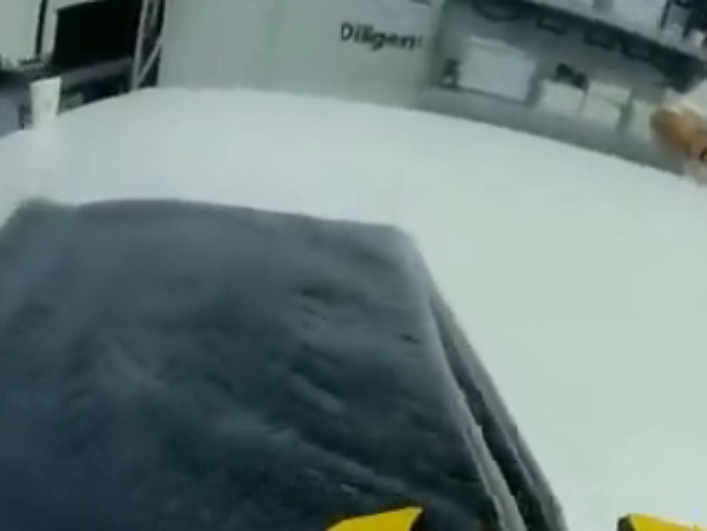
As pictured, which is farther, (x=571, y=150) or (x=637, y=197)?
(x=571, y=150)

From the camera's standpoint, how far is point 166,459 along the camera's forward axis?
164 millimetres

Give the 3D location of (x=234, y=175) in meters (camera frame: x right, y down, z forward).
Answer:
(-0.133, -0.096, 0.491)

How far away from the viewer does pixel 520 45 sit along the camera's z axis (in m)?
2.338

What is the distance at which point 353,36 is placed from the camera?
2.503m

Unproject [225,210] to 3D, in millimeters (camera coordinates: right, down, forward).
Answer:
(-110, -46, 384)

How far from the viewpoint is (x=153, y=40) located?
7.846ft

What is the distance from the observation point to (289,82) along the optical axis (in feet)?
8.707

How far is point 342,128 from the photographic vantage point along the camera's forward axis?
29.96 inches

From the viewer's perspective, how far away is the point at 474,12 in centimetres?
230.8

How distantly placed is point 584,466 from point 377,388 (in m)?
0.102

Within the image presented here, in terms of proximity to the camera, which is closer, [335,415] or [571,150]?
[335,415]

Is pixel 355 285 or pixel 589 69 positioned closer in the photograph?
pixel 355 285

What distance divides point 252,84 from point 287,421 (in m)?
2.765

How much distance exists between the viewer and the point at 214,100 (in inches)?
37.52

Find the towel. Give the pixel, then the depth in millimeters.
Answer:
[197, 395], 197 millimeters

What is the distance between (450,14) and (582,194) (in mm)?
2203

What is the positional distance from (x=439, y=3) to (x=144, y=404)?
2.058m
